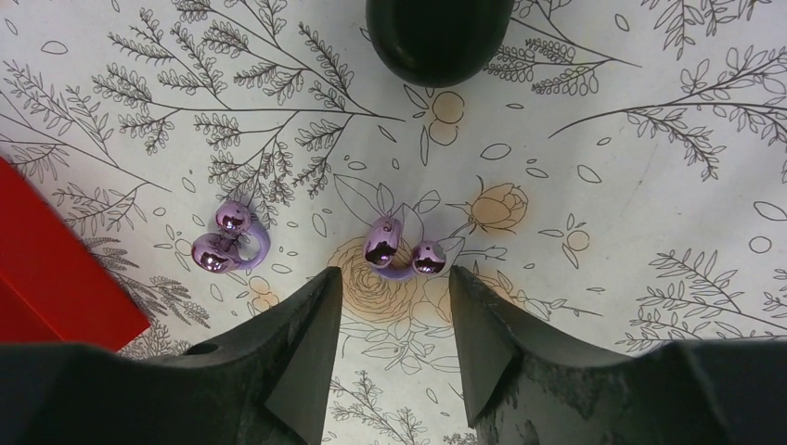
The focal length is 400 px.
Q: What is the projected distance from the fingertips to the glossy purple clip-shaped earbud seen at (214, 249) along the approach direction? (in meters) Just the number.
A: 0.010
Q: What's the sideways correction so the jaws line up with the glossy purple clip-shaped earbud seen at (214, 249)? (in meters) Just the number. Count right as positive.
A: -0.069
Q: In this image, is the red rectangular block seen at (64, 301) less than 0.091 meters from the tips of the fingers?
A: Nope
